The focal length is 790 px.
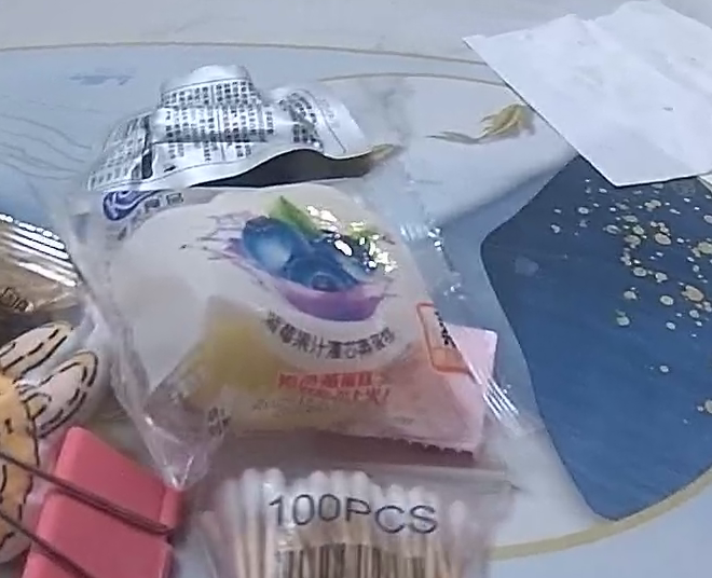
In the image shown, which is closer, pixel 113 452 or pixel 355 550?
pixel 355 550

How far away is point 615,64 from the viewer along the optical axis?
0.376 metres

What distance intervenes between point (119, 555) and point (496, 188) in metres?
0.191

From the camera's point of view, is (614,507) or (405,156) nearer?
(614,507)

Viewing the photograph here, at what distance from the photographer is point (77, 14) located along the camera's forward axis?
0.451 meters

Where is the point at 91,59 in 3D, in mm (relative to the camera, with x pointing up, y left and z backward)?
(124, 136, -395)

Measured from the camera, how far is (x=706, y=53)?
1.309 feet

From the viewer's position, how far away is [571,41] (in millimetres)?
393

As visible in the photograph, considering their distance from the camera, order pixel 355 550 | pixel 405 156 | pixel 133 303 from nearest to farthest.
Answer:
pixel 355 550 → pixel 133 303 → pixel 405 156

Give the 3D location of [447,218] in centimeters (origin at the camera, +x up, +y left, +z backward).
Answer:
(2.5, -3.1, -27.8)

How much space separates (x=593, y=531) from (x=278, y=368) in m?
0.088

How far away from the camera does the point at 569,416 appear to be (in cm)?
20.9

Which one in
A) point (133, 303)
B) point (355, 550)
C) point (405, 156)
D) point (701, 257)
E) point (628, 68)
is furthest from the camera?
point (628, 68)

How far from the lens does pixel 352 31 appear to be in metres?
0.407

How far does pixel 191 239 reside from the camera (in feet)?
0.527

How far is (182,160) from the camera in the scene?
29.1 centimetres

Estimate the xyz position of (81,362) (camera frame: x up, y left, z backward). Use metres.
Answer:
(-0.016, 0.064, -0.179)

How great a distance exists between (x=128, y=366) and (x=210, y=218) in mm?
35

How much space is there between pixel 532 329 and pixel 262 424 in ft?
0.342

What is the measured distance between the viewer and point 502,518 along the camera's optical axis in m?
0.183

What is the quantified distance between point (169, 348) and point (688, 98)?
297 mm

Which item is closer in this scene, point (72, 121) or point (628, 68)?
point (72, 121)

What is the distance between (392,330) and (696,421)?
98 mm
